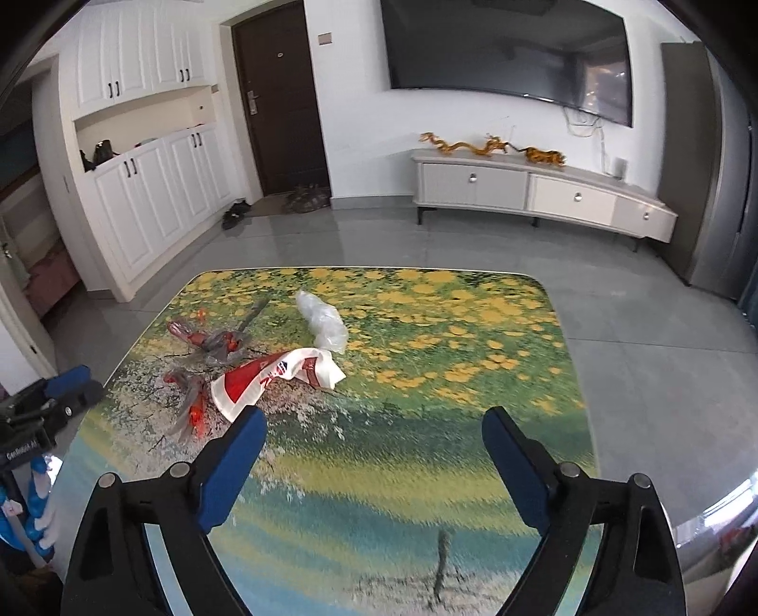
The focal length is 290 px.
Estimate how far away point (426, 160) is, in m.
1.309
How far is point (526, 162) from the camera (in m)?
1.268
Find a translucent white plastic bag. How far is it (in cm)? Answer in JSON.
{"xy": [325, 323], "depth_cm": 29.3}
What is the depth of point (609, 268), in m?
1.168
